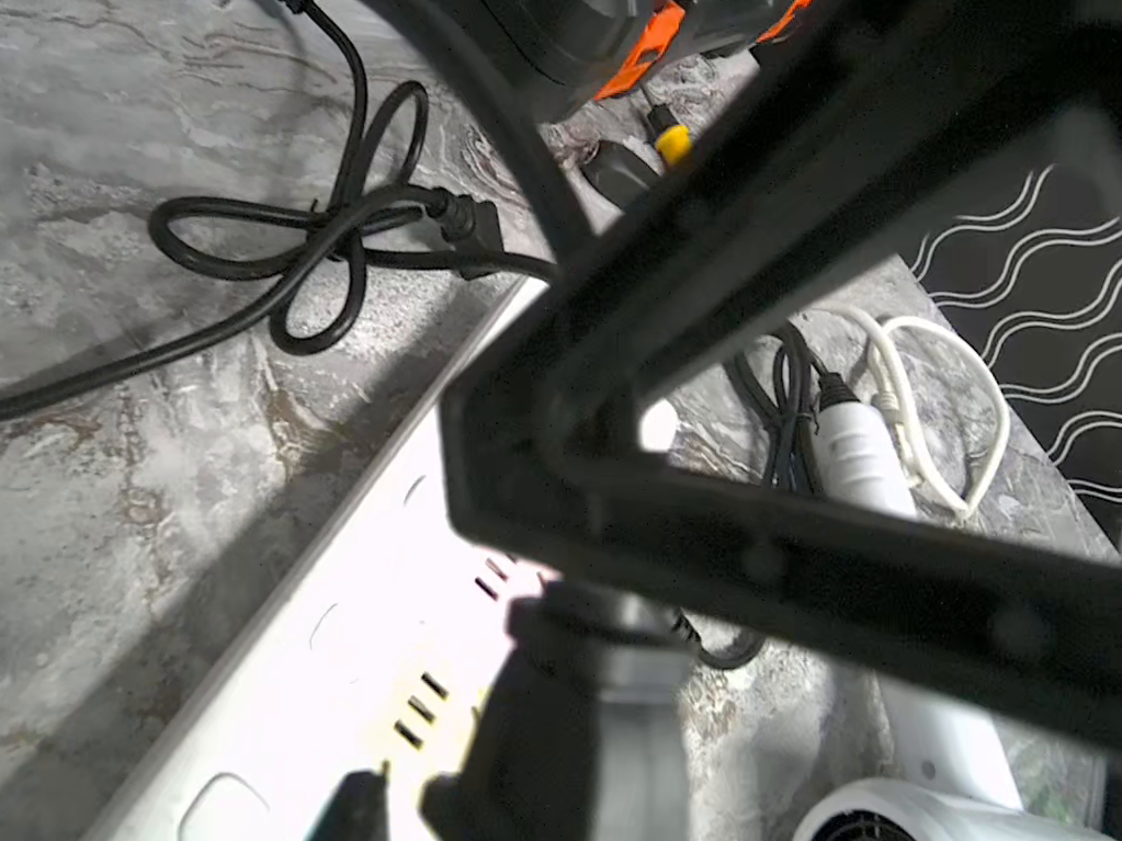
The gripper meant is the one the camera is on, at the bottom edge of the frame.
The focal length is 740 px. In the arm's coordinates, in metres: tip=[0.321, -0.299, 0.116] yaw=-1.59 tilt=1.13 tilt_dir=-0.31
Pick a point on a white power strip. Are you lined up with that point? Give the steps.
White power strip: at (353, 680)
Where the gripper would land if lowered straight down: (480, 811)
Error right in the image ~ 0.008 m (measured in the arm's xy plane; from this camera angle, the point appears left of the landing spot)
Error up in the image ~ 0.031 m
Image right, in the arm's axes = (cos(yaw), sin(yaw)) = (cos(-1.59), sin(-1.59)) = (-0.019, -1.000)
Image up, in the arm's axes = (-sin(yaw), cos(yaw)) = (1.000, -0.019)
Move = error right * image right + error up * image up = 0.008 * (-0.019, -1.000) + 0.031 * (1.000, -0.019) = (0.031, -0.009) m
Goal = tip + move = (0.321, -0.299) + (0.031, -0.009) = (0.352, -0.308) m
Length of the move = sqrt(0.031**2 + (-0.009)**2) = 0.032 m
Lined up (within 0.02 m)? 0.032 >= 0.02, so no
